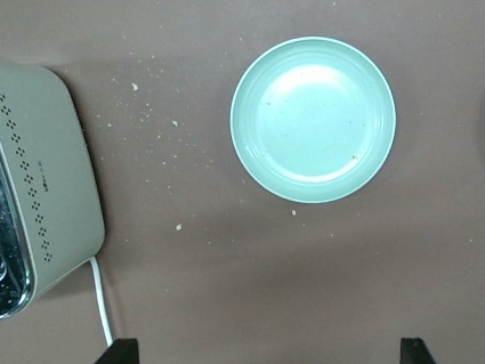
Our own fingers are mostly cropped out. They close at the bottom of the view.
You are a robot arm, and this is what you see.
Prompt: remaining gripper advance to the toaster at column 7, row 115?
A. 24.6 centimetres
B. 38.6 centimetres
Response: A

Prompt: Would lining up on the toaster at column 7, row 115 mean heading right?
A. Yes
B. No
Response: B

